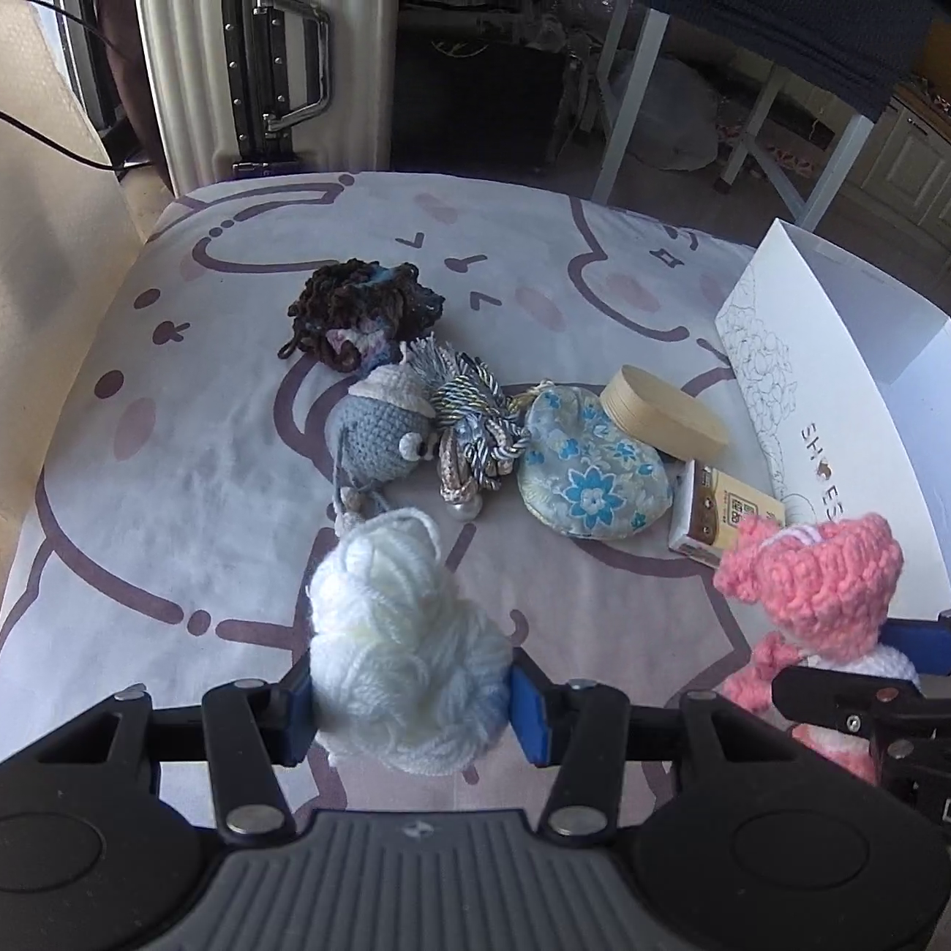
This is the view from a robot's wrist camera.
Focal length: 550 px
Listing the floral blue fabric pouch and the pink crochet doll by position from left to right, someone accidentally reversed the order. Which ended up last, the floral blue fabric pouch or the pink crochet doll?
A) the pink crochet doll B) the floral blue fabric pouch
B)
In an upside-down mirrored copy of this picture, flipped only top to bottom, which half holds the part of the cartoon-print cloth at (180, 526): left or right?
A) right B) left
B)
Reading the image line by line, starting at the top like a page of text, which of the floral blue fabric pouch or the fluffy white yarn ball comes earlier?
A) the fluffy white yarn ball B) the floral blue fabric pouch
B)
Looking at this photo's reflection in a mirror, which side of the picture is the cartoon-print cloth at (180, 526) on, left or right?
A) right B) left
A)
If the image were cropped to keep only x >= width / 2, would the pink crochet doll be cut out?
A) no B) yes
A)
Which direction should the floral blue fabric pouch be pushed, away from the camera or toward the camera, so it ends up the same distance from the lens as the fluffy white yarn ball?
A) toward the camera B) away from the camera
A)
